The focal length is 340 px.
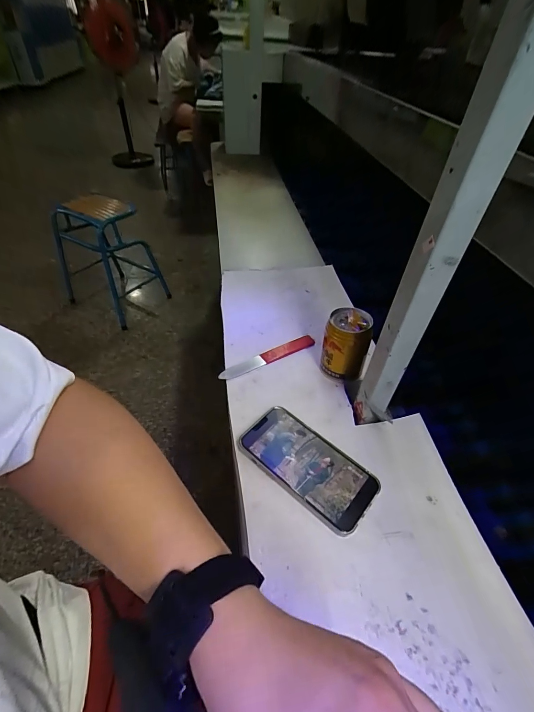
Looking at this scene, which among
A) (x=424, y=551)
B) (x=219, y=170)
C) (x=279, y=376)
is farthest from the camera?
(x=219, y=170)

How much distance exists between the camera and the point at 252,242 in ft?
4.751

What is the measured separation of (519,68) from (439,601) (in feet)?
1.367

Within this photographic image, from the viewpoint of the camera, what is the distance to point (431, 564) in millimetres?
341

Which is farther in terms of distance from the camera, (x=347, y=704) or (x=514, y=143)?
(x=514, y=143)

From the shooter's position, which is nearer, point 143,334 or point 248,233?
point 248,233

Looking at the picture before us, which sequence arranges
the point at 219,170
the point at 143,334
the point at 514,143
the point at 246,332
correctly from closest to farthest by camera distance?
the point at 514,143, the point at 246,332, the point at 219,170, the point at 143,334

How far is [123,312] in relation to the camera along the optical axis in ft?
5.346

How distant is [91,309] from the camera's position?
5.759ft

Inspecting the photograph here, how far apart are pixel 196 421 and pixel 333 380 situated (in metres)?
0.891

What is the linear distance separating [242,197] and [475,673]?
1247 millimetres

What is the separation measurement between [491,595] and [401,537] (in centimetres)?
8.6

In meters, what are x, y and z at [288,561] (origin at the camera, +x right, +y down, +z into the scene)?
(0.021, 0.203, 0.334)

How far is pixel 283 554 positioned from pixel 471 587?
184 mm

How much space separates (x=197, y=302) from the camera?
5.567 feet

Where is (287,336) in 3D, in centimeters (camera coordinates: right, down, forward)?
(3.6, -3.5, 59.8)

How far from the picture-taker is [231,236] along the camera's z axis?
1.456 metres

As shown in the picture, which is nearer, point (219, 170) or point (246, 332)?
point (246, 332)

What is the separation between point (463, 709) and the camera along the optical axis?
26.8 centimetres

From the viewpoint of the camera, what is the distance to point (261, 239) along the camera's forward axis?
1.405m

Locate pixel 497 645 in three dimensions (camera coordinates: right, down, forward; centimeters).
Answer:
(20.1, 25.3, 29.4)

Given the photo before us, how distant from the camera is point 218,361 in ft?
4.694

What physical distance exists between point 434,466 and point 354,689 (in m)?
0.299
